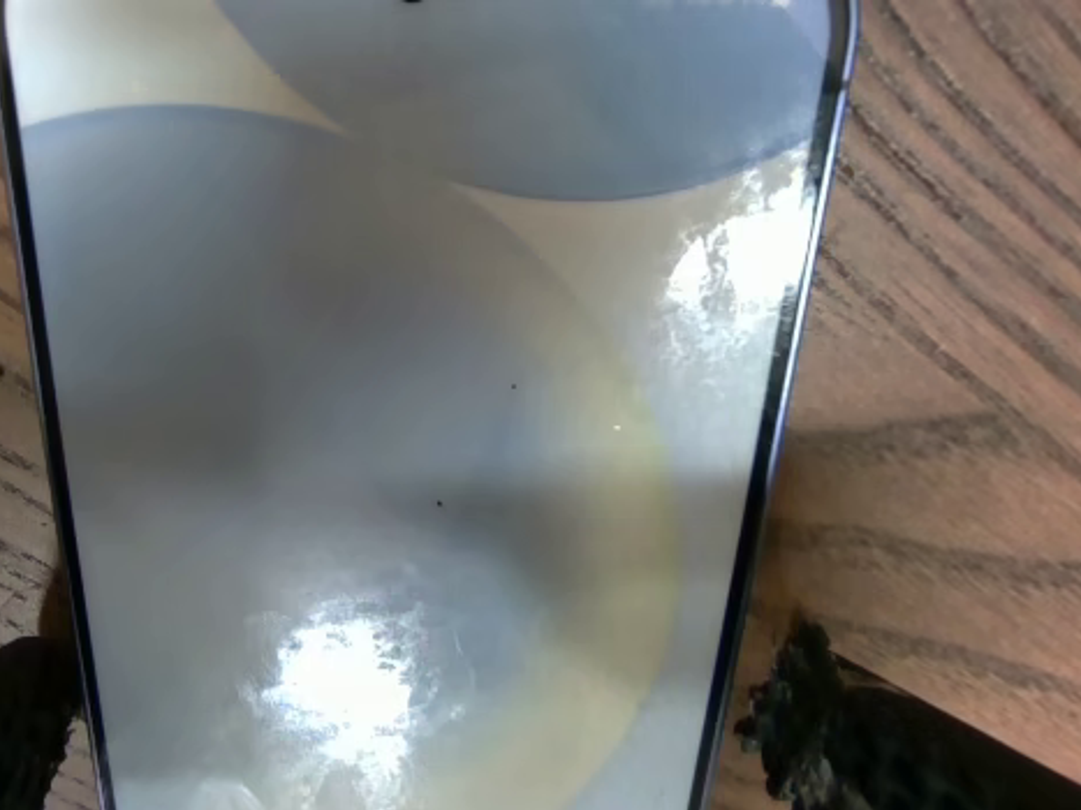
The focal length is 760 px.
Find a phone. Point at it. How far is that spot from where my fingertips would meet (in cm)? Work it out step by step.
Where the fingertips would meet: at (423, 683), depth ≈ 9.5 cm
Phone: at (415, 223), depth ≈ 7.6 cm
Ahead = object depth − fingertip depth = 7.6 − 9.5 = -1.9 cm
Right of the fingertips ≈ -0.1 cm
Down from the fingertips ≈ -5.3 cm
Total distance = √(ahead² + right² + down²) = √((-1.9)² + (-0.1)² + (-5.3)²) = 5.6 cm
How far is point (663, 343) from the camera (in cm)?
8.0
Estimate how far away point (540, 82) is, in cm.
7.1
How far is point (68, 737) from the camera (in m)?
0.10
